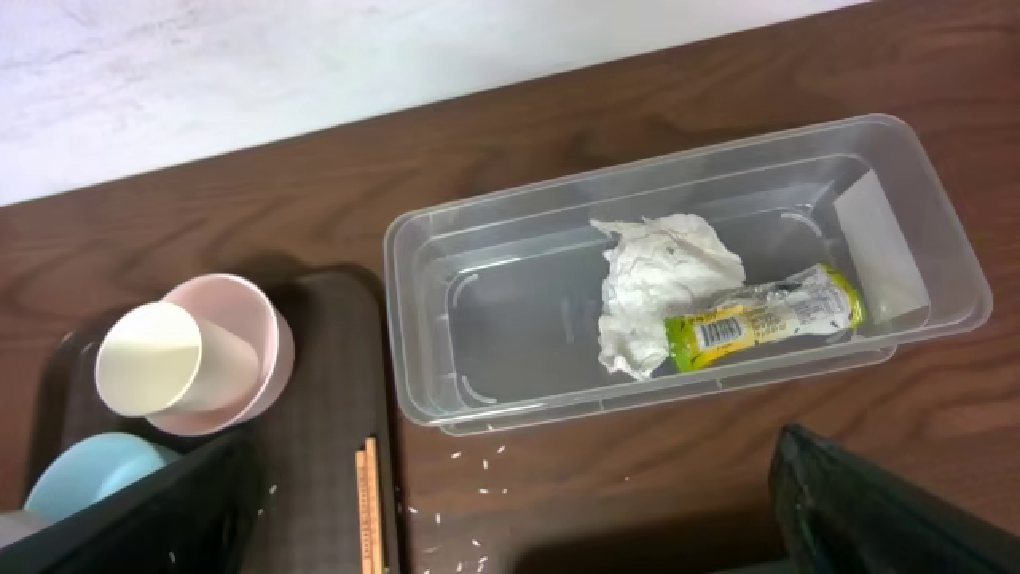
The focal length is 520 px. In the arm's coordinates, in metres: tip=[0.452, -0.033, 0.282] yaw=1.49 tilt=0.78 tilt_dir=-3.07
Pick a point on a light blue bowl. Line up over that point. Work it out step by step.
Light blue bowl: at (112, 459)
Spot straight below the gripper: (569, 471)
Offset right in the image ≈ -0.343 m
Offset up in the image ≈ 0.005 m
Image right, in the arm's axes = (cos(yaw), sin(yaw)) = (cos(1.49), sin(1.49)) = (0.081, 0.997)
Image up, in the arm's axes = (-sin(yaw), cos(yaw)) = (-0.997, 0.081)
Move = offset right * image right + offset up * image up = -0.343 * (0.081, 0.997) + 0.005 * (-0.997, 0.081) = (-0.033, -0.342) m
Goal = tip + move = (0.452, -0.033) + (-0.033, -0.342) = (0.419, -0.375) m
Distance to move = sqrt((-0.033)^2 + (-0.342)^2) = 0.344 m
Lined up already (within 0.02 m)? 0.344 >= 0.02, so no
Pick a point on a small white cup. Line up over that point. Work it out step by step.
Small white cup: at (176, 365)
Spot straight below the gripper: (569, 471)
Offset right in the image ≈ -0.253 m
Offset up in the image ≈ 0.064 m
Image right, in the arm's axes = (cos(yaw), sin(yaw)) = (cos(1.49), sin(1.49)) = (0.081, 0.997)
Image up, in the arm's axes = (-sin(yaw), cos(yaw)) = (-0.997, 0.081)
Move = offset right * image right + offset up * image up = -0.253 * (0.081, 0.997) + 0.064 * (-0.997, 0.081) = (-0.084, -0.247) m
Goal = tip + move = (0.452, -0.033) + (-0.084, -0.247) = (0.368, -0.280) m
Distance to move = sqrt((-0.084)^2 + (-0.247)^2) = 0.261 m
Lined up already (within 0.02 m)? 0.261 >= 0.02, so no
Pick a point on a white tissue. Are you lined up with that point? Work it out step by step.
White tissue: at (674, 265)
Spot straight below the gripper: (569, 471)
Offset right in the image ≈ 0.080 m
Offset up in the image ≈ 0.138 m
Image right, in the arm's axes = (cos(yaw), sin(yaw)) = (cos(1.49), sin(1.49)) = (0.081, 0.997)
Image up, in the arm's axes = (-sin(yaw), cos(yaw)) = (-0.997, 0.081)
Move = offset right * image right + offset up * image up = 0.080 * (0.081, 0.997) + 0.138 * (-0.997, 0.081) = (-0.131, 0.091) m
Goal = tip + move = (0.452, -0.033) + (-0.131, 0.091) = (0.321, 0.058) m
Distance to move = sqrt((-0.131)^2 + 0.091^2) = 0.160 m
Lined up (within 0.02 m)? 0.160 >= 0.02, so no
